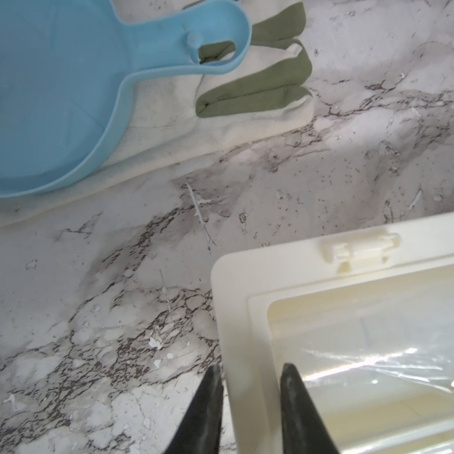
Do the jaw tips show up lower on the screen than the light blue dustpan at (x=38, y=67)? Yes.
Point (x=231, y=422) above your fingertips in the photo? No.
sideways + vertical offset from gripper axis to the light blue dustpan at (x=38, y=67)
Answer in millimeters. Left by 133 mm / up by 102 mm.
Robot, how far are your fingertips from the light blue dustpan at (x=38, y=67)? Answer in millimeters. 212 mm.
